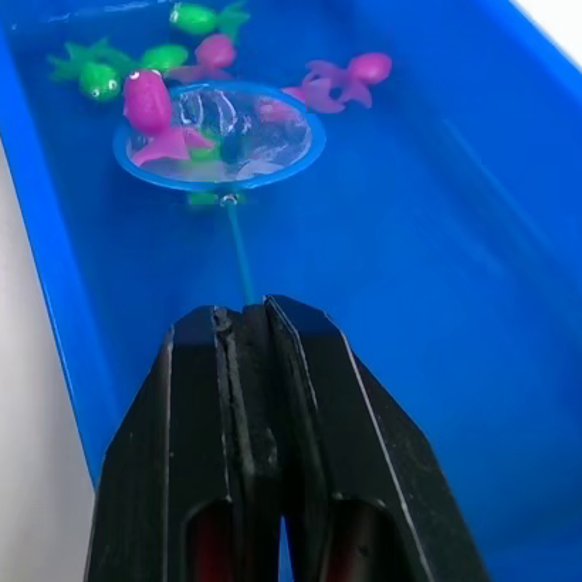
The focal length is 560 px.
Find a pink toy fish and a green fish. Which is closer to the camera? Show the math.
Pink toy fish: pixel (149, 108), depth ≈ 21.0 cm
Green fish: pixel (190, 17), depth ≈ 25.9 cm
Depths: 21.0 < 25.9
Closer: pink toy fish
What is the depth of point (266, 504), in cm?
6.1
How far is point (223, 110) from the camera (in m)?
0.21
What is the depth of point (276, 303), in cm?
8.6
